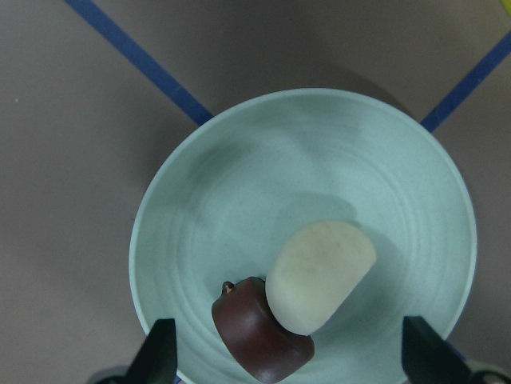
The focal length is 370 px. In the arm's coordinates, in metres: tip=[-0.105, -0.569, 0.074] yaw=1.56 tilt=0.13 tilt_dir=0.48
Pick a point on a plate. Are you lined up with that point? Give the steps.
Plate: pixel (290, 159)
Going straight down, the gripper lands at: (279, 297)
Offset right in the image ≈ 0.012 m
Offset up in the image ≈ 0.063 m
Image right, in the arm's axes = (cos(yaw), sin(yaw)) = (cos(1.56), sin(1.56)) = (0.011, 1.000)
Image up, in the arm's axes = (-sin(yaw), cos(yaw)) = (-1.000, 0.011)
Move = offset right · image right + offset up · image up = 0.012 · (0.011, 1.000) + 0.063 · (-1.000, 0.011) = (-0.063, 0.013) m
Goal = tip + move = (-0.105, -0.569) + (-0.063, 0.013) = (-0.168, -0.556) m
Distance to move = √((-0.063)² + 0.013²) = 0.064 m
Lined up (within 0.02 m)? 0.064 ≥ 0.02, so no
